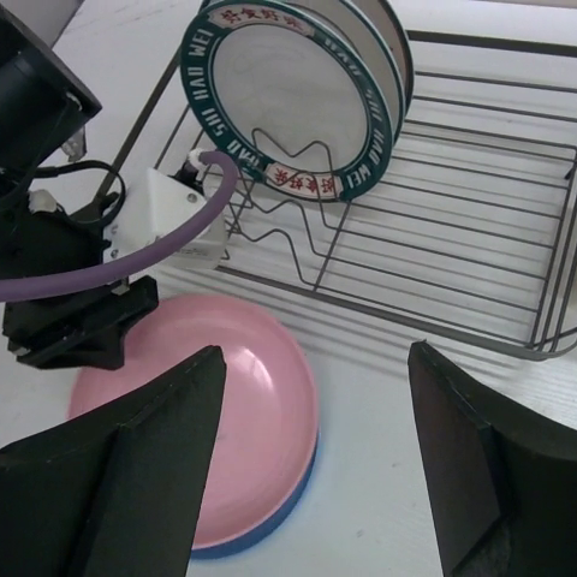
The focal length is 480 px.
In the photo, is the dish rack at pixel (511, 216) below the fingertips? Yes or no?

No.

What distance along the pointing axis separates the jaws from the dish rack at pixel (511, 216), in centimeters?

25.3 cm forward.

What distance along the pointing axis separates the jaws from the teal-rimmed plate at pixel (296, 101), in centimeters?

30.2 cm forward.

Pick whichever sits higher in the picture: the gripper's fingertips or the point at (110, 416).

The gripper's fingertips are higher in the picture.

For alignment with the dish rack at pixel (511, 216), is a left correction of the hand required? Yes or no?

No.

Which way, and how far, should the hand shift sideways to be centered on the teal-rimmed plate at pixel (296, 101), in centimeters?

Looks like 2.2 cm left.

